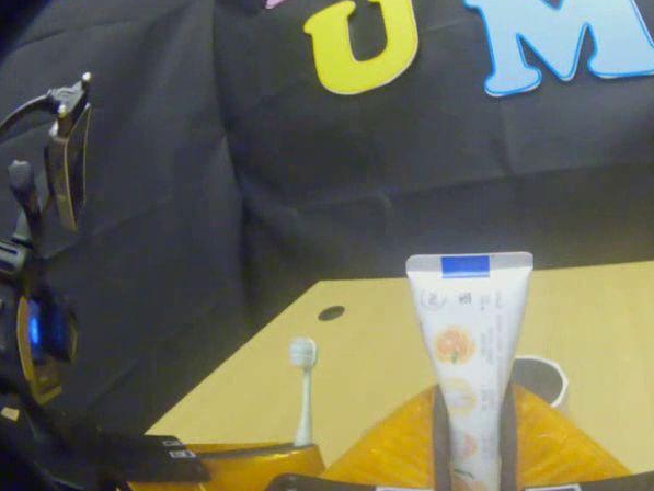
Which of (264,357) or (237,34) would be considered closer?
(264,357)

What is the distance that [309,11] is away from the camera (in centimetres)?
73.6

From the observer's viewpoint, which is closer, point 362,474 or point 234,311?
point 362,474

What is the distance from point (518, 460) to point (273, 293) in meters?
0.951

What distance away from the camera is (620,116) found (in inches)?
14.93

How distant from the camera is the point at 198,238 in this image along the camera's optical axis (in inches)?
37.25

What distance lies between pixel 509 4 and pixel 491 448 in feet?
2.366

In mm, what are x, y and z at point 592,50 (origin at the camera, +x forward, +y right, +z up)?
(371, 382, 381)

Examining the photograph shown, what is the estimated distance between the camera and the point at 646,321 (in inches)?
10.09

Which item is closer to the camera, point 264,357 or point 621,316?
point 621,316

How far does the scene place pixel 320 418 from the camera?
1.141 ft

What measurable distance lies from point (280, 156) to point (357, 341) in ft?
2.017

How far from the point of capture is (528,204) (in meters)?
0.542

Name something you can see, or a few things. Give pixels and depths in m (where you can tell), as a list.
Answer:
- stand [542,380]: 0.198 m
- white toothpaste tube [468,343]: 0.108 m
- toothbrush [303,387]

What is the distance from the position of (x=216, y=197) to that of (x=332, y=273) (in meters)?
0.416

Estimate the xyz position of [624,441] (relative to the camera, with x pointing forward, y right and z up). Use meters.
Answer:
(0.153, 0.200, -0.175)

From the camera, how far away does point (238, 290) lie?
0.965 meters

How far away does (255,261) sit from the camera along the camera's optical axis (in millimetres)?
984
